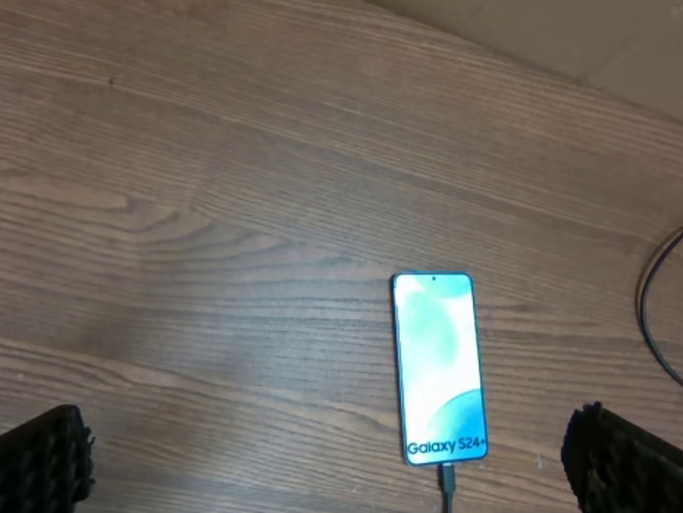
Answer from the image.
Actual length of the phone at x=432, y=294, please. 6.2 inches
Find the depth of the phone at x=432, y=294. 16.3 inches
